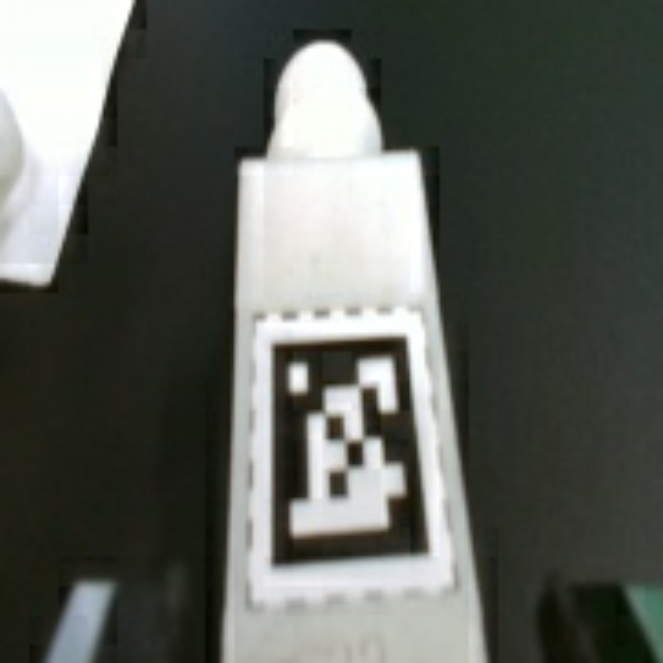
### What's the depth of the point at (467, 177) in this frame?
13.9 centimetres.

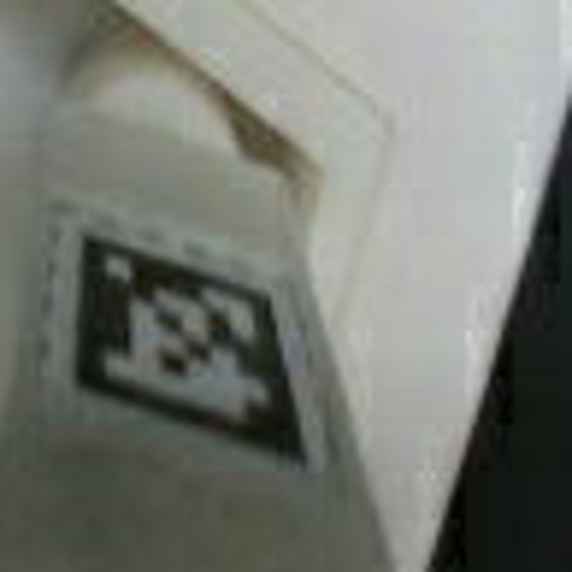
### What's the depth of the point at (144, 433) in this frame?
7.8 centimetres.

